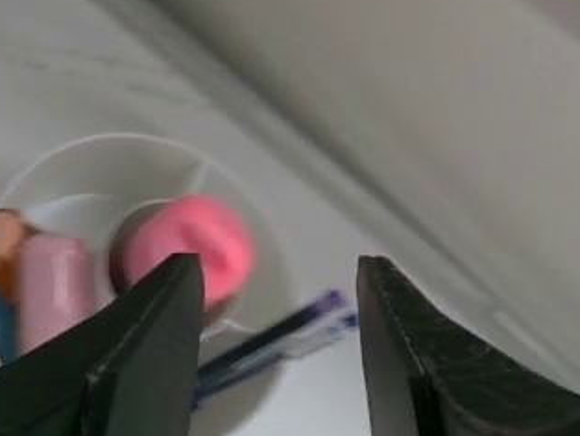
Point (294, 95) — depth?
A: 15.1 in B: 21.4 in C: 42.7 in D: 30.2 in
B: 21.4 in
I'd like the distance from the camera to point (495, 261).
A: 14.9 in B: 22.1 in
B: 22.1 in
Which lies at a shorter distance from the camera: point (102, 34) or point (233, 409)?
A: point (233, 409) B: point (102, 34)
A: point (233, 409)
